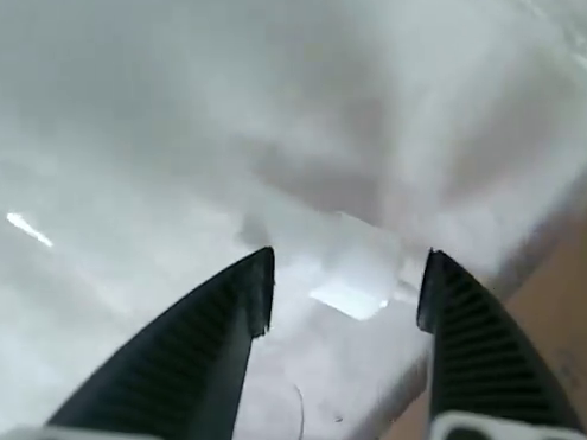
How far is the spot at pixel (x=259, y=192) from where the picture was taken (centimeters)?
Answer: Roughly 13.4 cm.
Find the depth of the spot at pixel (x=37, y=140). In centimeters, please.
Answer: It's about 12.4 cm away.
Which of these is closer to the viewer: the spot at pixel (x=141, y=49) or the spot at pixel (x=274, y=356)?
Answer: The spot at pixel (x=141, y=49) is closer.
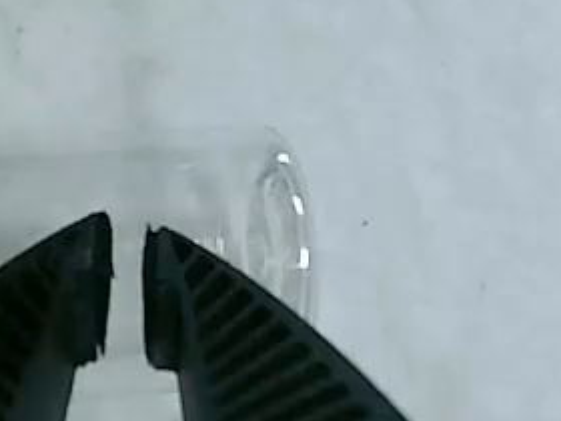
How far is the spot at pixel (x=115, y=139) from where the picture was taken (centimeters)?
Answer: Roughly 18.9 cm.
Find the depth of the spot at pixel (x=317, y=183). In centimeters, please.
Answer: It's about 19.8 cm away.
Which of these is closer to the viewer: the spot at pixel (x=231, y=321) or the spot at pixel (x=339, y=341)?
Answer: The spot at pixel (x=231, y=321) is closer.
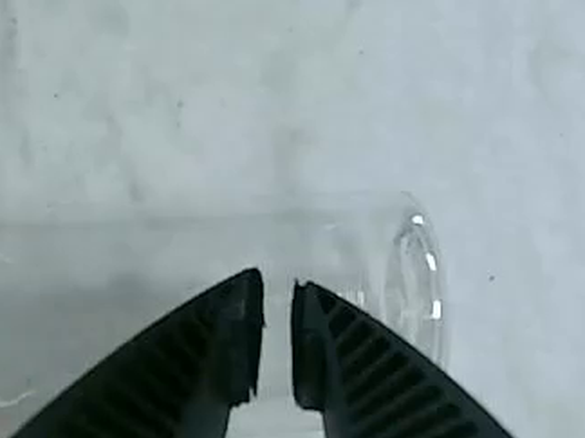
How far is the spot at pixel (x=250, y=332) from where the picture was taken (centimeters)?
Answer: Roughly 13.1 cm.
Find the depth of the spot at pixel (x=401, y=267). In centimeters, please.
Answer: It's about 19.2 cm away.
Which of these is closer to the viewer: the spot at pixel (x=167, y=35) or the spot at pixel (x=365, y=420)?
Answer: The spot at pixel (x=365, y=420) is closer.
